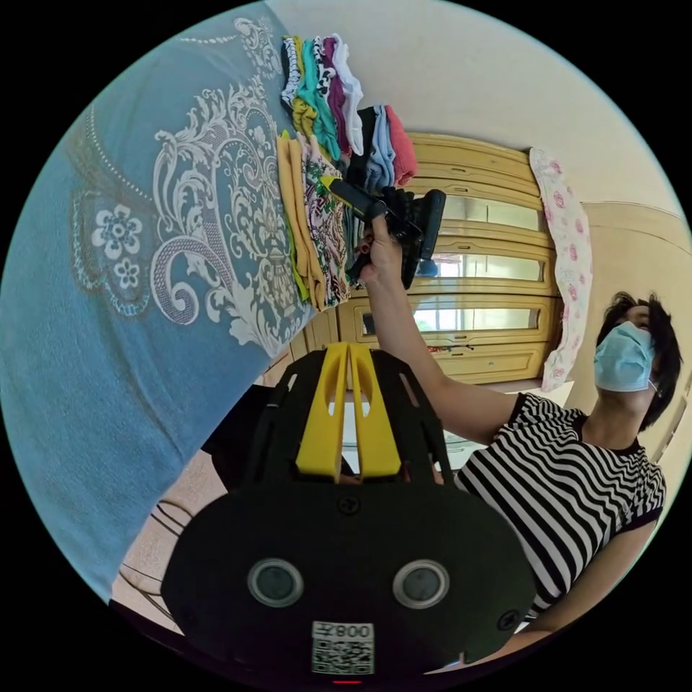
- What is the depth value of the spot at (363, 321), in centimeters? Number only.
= 144
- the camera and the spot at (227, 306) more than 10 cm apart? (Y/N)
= Y
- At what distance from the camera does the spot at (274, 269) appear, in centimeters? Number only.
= 26
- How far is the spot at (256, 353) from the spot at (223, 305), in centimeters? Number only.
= 7
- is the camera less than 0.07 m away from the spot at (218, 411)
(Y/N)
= N
